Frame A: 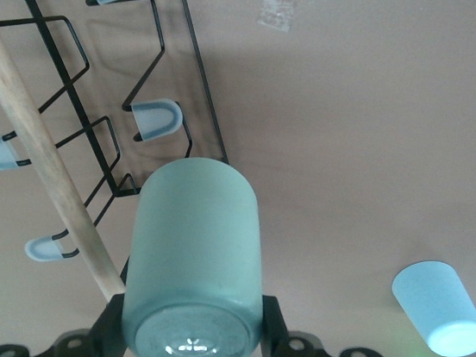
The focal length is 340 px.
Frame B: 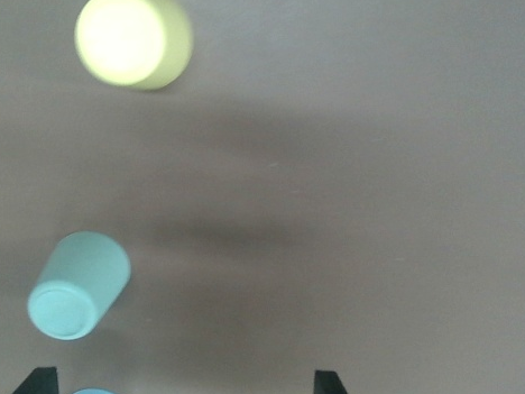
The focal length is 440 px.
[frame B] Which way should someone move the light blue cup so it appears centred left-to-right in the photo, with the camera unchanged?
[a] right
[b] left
a
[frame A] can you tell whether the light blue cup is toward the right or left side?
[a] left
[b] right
b
